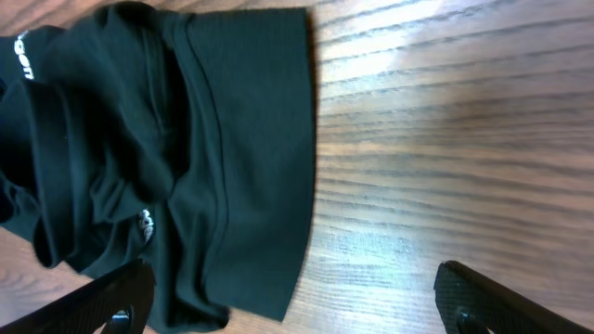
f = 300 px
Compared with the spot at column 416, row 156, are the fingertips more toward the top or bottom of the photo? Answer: bottom
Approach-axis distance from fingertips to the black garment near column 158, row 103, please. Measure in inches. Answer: 3.1 inches
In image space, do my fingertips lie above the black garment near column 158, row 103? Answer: no
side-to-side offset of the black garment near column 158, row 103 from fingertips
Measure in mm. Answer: left 69 millimetres
